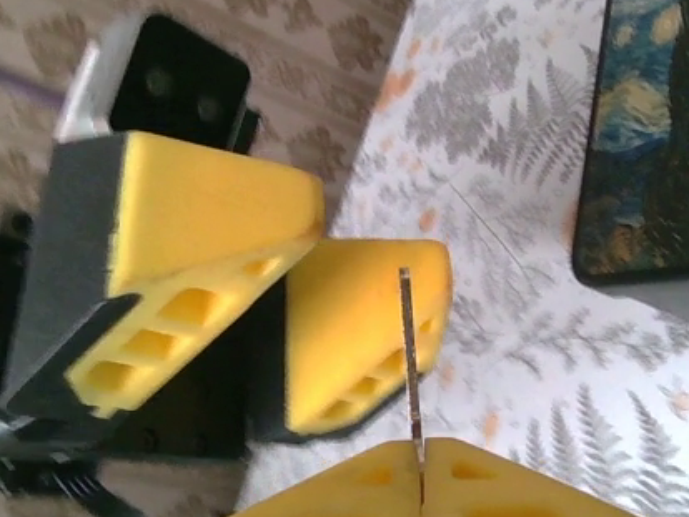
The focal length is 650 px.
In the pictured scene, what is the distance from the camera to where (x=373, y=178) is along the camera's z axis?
0.63m

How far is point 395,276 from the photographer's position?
164 mm

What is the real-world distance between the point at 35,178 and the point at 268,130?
0.23 meters

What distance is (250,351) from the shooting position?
19.8cm

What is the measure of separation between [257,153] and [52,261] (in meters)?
0.60

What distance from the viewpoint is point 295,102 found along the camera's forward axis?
732mm

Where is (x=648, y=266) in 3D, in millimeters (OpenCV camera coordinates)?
(98, 3, 202)

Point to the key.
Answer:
(410,358)

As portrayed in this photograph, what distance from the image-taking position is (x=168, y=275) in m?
0.12

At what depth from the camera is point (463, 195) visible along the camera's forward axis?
475mm

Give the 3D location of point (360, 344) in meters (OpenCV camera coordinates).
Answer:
(0.004, 0.022, 0.167)

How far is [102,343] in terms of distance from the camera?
125 millimetres

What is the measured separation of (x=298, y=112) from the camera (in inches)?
28.91

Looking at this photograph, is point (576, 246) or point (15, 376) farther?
point (576, 246)

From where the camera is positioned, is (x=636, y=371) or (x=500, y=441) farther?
(x=500, y=441)

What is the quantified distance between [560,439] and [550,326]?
62 mm

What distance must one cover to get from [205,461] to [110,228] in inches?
3.31

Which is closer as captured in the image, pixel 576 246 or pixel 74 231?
pixel 74 231
